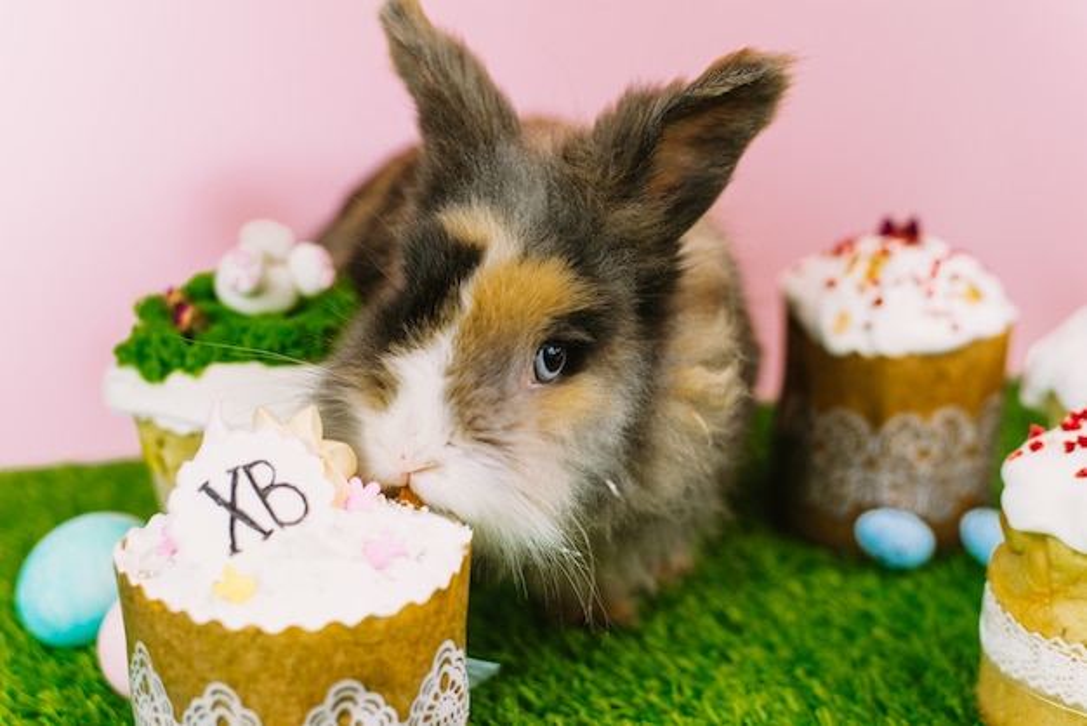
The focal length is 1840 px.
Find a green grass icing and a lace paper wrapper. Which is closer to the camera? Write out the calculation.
Green grass icing: pixel (233, 332), depth ≈ 56.8 cm
Lace paper wrapper: pixel (896, 461), depth ≈ 62.5 cm
Comparison: 56.8 < 62.5
Closer: green grass icing
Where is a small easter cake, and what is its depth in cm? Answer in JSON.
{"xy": [889, 386], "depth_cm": 61.6}
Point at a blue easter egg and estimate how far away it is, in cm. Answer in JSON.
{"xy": [72, 579], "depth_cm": 55.0}
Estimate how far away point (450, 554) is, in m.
0.461
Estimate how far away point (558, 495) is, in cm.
49.7
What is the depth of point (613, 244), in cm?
51.4
